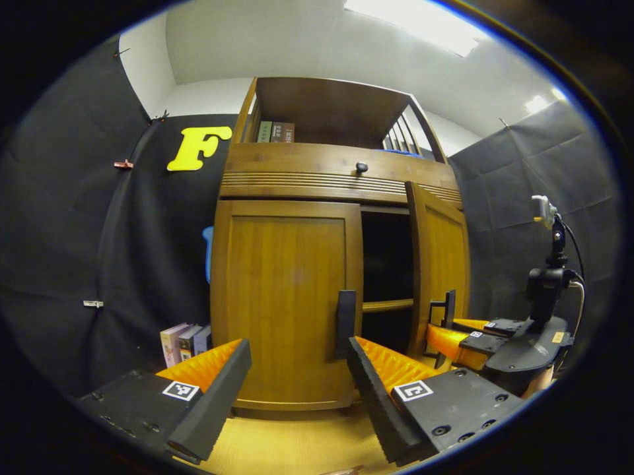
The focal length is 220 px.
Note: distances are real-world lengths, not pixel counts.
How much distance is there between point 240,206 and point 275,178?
9.5 cm

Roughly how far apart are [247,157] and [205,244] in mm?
540

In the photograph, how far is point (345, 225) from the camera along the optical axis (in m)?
0.40

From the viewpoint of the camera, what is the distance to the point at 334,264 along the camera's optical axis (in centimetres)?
38.2

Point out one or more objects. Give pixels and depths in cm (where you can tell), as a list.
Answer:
- wooden table (287,448)
- wooden shoe cabinet (287,303): 35.7 cm
- shelf (386,305): 40.8 cm
- drawer knob (361,167): 40.4 cm
- dark vertical handle (345,323): 32.6 cm

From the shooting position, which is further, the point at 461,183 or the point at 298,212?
the point at 461,183

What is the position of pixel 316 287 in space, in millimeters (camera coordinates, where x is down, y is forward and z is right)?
(101, 370, -1)

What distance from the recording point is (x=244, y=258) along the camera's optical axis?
0.36 metres

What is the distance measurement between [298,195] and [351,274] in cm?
19.5

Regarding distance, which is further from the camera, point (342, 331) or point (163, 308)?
point (163, 308)

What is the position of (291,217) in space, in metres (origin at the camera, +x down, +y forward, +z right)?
(-0.042, 0.387, -0.047)

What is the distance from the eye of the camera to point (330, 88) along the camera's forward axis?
588 mm

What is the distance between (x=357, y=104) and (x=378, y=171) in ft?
1.62

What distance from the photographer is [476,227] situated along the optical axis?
3.105ft

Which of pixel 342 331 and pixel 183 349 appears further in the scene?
pixel 183 349

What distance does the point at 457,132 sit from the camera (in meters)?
1.52

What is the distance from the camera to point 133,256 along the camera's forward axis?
0.65 meters

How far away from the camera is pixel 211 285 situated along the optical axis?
0.33 metres
